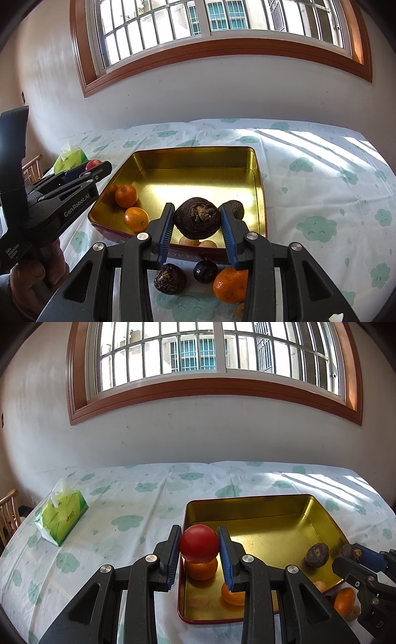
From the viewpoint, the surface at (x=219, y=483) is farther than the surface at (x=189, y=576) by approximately 19.7 cm.
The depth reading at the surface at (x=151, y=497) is 33.2 cm.
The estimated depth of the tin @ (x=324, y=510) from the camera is 19.3 cm.
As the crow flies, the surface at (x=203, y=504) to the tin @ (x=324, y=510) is 21.4 cm.
